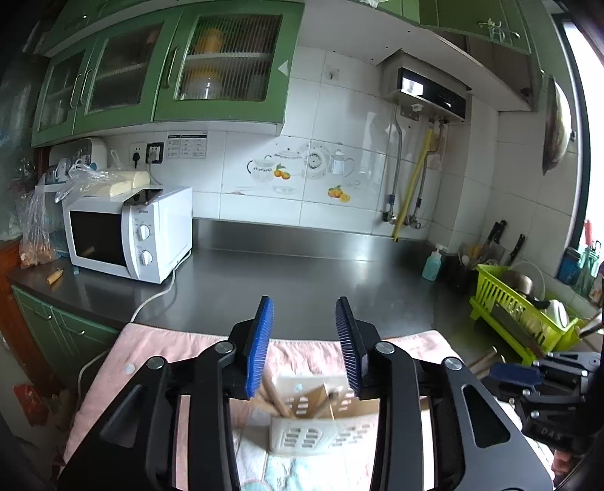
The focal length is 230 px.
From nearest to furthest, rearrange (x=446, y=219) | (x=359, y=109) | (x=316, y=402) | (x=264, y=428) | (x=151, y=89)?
1. (x=316, y=402)
2. (x=264, y=428)
3. (x=151, y=89)
4. (x=359, y=109)
5. (x=446, y=219)

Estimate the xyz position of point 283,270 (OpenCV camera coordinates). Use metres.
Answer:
(-0.077, 0.096, 0.838)

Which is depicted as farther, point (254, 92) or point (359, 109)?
point (359, 109)

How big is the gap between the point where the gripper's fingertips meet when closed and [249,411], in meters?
0.301

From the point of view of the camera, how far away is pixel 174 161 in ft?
2.604

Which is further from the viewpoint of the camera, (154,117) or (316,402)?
(154,117)

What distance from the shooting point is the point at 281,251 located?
38.35 inches

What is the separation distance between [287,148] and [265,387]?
0.851 m

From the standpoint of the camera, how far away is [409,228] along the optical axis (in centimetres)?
103.5

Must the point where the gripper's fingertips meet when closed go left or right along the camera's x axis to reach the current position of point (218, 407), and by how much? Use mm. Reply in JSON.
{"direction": "left", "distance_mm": 25}

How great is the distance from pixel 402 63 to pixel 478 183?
0.631 meters

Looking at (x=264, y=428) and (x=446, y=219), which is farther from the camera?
(x=446, y=219)

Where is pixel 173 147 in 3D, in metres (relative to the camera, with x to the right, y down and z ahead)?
(-0.529, -0.387, 0.773)

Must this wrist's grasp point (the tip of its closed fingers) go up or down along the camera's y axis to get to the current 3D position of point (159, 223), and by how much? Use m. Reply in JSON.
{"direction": "up", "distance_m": 0.090}

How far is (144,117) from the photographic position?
17.98 inches

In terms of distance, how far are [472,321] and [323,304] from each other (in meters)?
0.543

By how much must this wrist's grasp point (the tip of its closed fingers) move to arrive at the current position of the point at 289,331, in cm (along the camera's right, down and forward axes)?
(-3.5, 17.1, 39.4)

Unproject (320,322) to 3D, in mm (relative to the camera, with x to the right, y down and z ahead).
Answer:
(40, 202, 574)

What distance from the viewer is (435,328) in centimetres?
58.7

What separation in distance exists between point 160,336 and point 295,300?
0.385 metres

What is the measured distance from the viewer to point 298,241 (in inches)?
38.27

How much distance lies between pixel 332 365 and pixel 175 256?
1.927 ft

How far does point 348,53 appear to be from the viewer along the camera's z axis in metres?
0.696

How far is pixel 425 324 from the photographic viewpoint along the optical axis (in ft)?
1.995

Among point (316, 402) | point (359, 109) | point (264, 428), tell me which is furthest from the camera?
point (359, 109)

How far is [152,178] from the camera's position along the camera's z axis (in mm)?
797

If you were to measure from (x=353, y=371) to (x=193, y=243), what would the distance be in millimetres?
960
